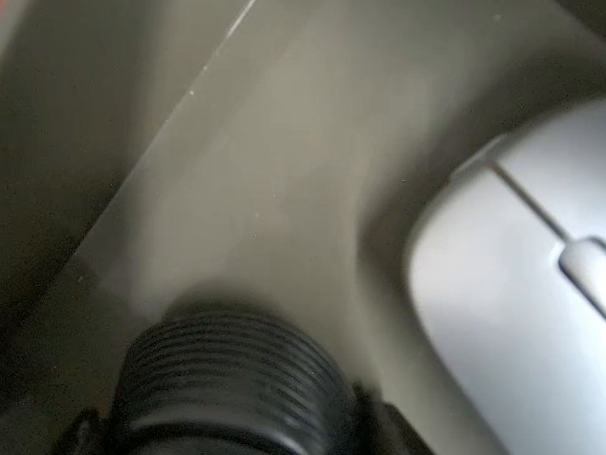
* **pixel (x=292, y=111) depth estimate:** 8.6 centimetres
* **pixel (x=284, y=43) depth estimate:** 8.2 centimetres
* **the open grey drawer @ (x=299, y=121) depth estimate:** 8.7 centimetres
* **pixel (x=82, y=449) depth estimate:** 7.0 centimetres
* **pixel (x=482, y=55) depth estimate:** 8.0 centimetres
